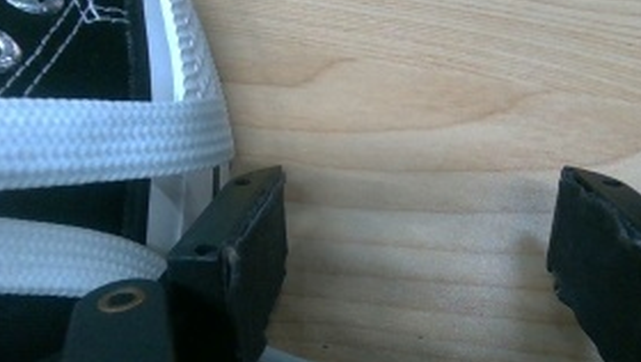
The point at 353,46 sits 144 mm from the camera.
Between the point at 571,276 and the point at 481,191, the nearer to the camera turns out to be the point at 571,276.
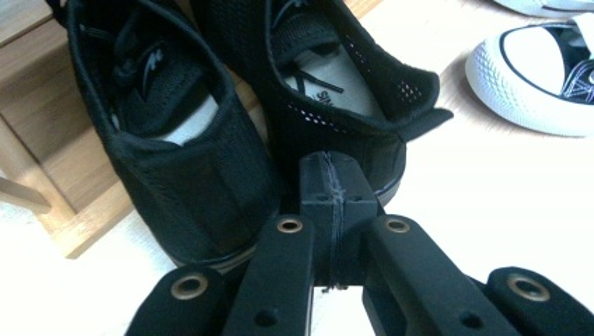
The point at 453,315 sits 48 mm from the camera.
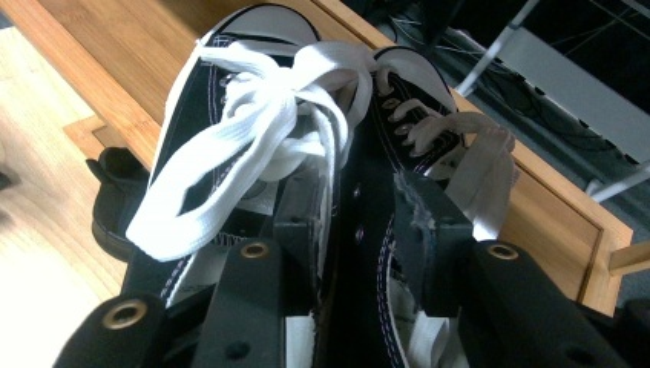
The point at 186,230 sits 103 mm from the camera.
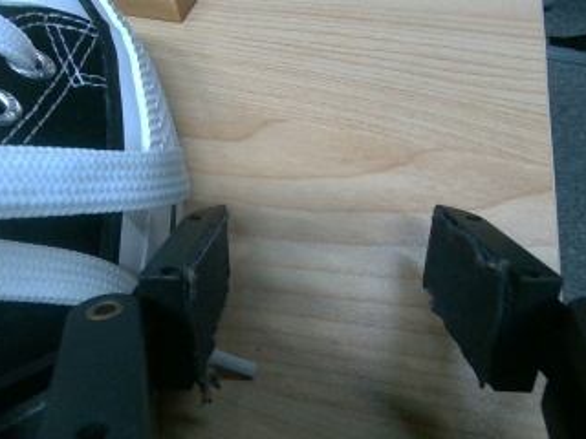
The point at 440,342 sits 102 mm from the camera.
